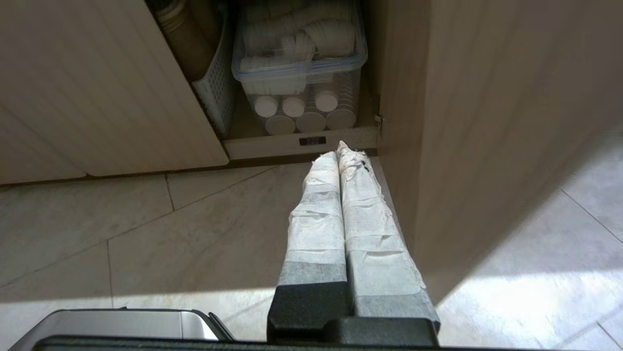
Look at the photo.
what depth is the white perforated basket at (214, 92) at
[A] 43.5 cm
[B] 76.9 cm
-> B
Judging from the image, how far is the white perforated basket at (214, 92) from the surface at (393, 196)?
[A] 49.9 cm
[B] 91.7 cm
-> A
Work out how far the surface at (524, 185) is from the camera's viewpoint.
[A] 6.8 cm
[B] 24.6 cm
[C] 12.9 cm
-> B
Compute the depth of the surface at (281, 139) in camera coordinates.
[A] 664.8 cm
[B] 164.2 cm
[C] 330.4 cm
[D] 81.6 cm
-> D
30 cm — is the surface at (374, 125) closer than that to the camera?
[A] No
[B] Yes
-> A
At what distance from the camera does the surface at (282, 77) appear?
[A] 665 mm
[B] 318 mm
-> A
